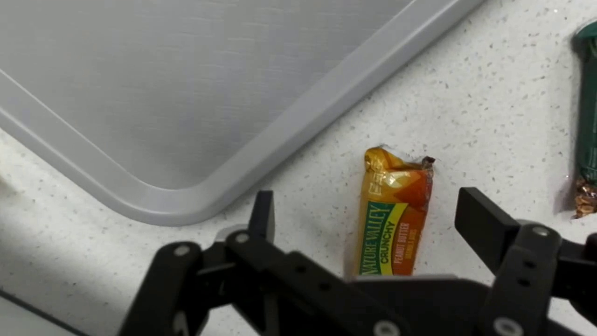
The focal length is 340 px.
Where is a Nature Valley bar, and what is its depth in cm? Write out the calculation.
Pixel: (391, 223)
Endpoints: (359, 209), (425, 217)
Apparent span = sqrt((425 - 359)**2 + (217 - 209)**2) = 66 px
Actual span ~ 4.2 cm
Depth = focal length * actual span / apparent span = 340 * 4.2 / 66 = 21.6 cm
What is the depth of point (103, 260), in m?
0.265
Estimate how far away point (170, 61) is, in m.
0.196
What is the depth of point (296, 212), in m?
0.246
